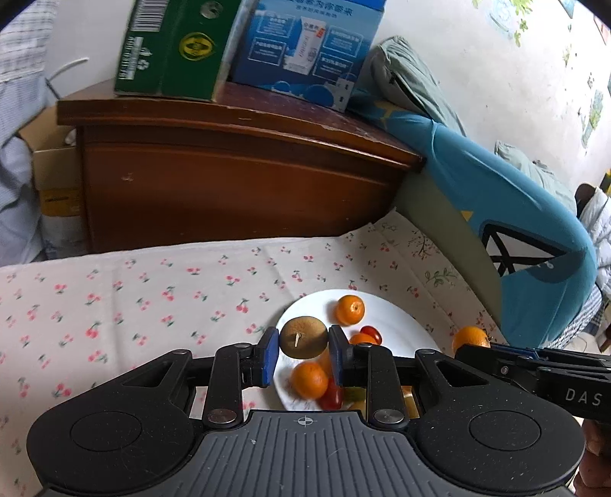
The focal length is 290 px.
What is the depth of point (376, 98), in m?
0.520
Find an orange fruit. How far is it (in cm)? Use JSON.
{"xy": [308, 378], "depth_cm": 21.0}
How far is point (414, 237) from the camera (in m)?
0.394
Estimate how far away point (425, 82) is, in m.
0.407
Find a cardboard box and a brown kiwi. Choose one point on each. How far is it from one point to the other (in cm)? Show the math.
Cardboard box: pixel (302, 49), depth: about 42.6 cm
Brown kiwi: pixel (304, 337), depth: about 14.1 cm
Difference across the image: about 44.1 cm
Depth difference = 42.6 - 14.1 = 28.5 cm
Distance = sqrt(difference across the image^2 + depth difference^2) = sqrt(44.1^2 + 28.5^2) = 52.5 cm
